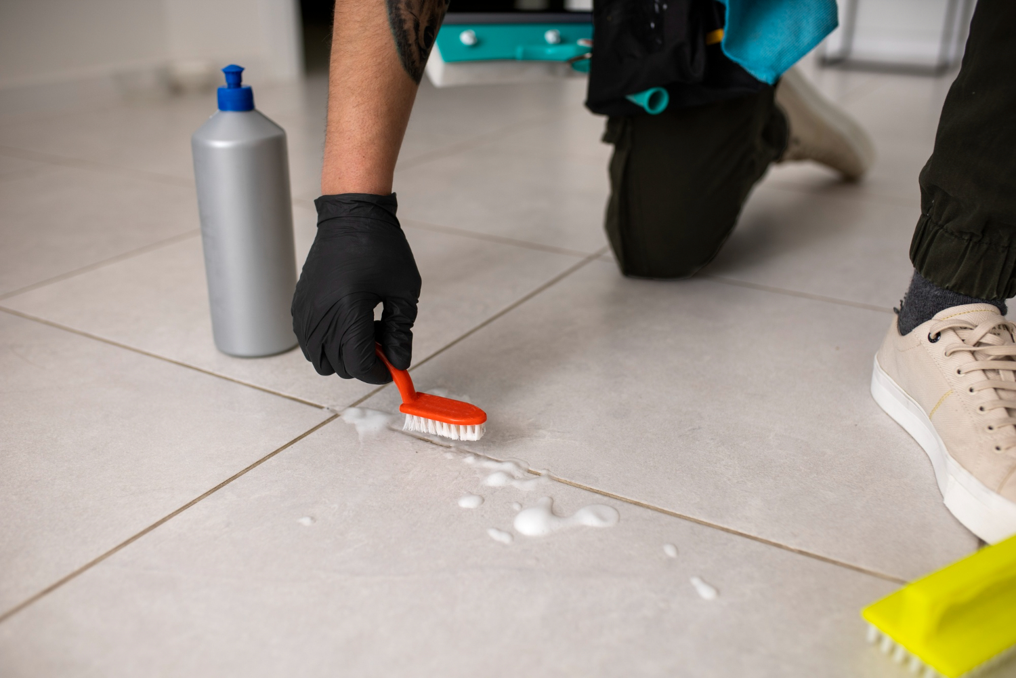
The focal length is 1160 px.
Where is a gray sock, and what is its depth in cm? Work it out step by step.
Position in the image: (933, 303)
Edges: (900, 306), (1004, 299)
Apparent size = √((1004 − 900)² + (306 − 299)²) = 104 px
Real size ≈ 9.0 cm
Distance = focal length × real size / apparent size = 1160 × 9.0 / 104 = 100.4 cm
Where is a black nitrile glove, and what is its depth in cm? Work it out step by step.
Position in the image: (357, 287)
Edges: (353, 376), (360, 193)
Apparent size = √((360 − 353)² + (376 − 193)²) = 183 px
Real size ≈ 15.0 cm
Distance = focal length × real size / apparent size = 1160 × 15.0 / 183 = 95.1 cm
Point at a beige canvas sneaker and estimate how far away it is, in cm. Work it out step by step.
Position in the image: (822, 128)
Edges: (779, 81), (863, 173)
Apparent size = √((863 − 779)² + (173 − 81)²) = 125 px
Real size ≈ 17.5 cm
Distance = focal length × real size / apparent size = 1160 × 17.5 / 125 = 162.4 cm
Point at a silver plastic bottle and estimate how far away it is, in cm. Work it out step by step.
Position in the image: (246, 225)
Edges: (231, 66), (256, 354)
Apparent size = √((256 − 231)² + (354 − 66)²) = 289 px
Real size ≈ 26.6 cm
Distance = focal length × real size / apparent size = 1160 × 26.6 / 289 = 106.8 cm
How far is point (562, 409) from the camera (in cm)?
103.5
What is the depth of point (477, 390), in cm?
107.1
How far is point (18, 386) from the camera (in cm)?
105.8
